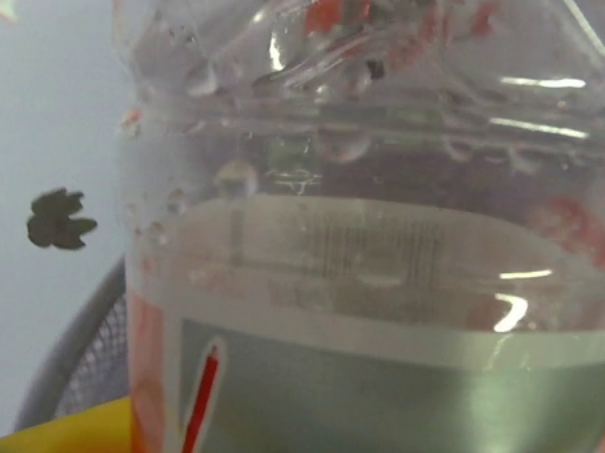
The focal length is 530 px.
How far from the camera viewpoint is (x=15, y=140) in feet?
0.775

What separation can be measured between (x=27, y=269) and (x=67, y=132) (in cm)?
8.9

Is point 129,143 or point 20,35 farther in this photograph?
point 129,143

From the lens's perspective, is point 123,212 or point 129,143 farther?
point 123,212

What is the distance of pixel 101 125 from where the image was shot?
246 millimetres

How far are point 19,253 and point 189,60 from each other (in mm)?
137

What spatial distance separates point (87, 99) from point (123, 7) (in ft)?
0.149

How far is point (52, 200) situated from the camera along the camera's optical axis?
264 millimetres

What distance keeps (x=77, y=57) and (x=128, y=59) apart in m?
0.020

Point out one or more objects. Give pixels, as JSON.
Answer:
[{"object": "bottle", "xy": [388, 288]}]

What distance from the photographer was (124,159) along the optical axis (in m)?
0.261

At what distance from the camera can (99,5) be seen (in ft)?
0.687

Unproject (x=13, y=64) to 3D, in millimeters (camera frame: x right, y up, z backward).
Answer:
(-116, 65, -214)

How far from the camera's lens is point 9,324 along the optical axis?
30.9 cm

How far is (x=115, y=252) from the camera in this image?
0.986 feet

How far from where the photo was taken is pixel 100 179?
265mm

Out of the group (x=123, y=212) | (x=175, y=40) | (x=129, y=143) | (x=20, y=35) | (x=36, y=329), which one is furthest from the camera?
(x=36, y=329)

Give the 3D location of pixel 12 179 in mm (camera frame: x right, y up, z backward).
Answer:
(-134, 22, -248)
